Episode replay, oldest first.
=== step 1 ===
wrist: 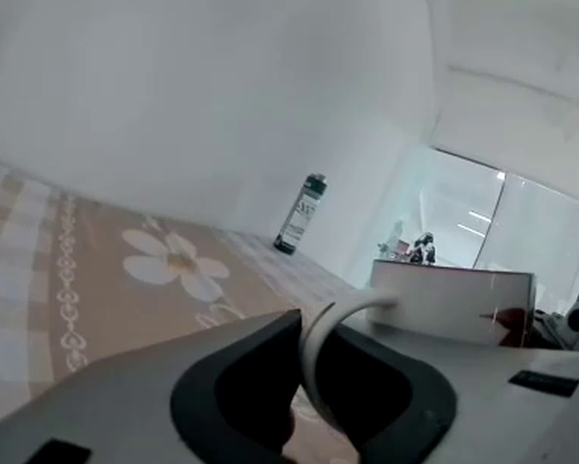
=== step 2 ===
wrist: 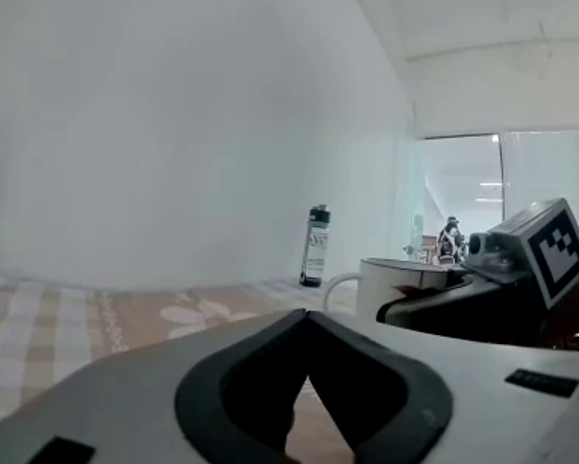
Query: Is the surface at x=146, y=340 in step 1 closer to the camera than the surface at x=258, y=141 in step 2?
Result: yep
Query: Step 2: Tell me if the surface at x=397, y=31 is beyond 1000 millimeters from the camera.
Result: yep
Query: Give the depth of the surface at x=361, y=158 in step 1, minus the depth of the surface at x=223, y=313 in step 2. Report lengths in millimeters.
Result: 622 millimeters
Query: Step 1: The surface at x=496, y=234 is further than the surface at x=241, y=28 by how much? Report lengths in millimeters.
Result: 1779 millimeters
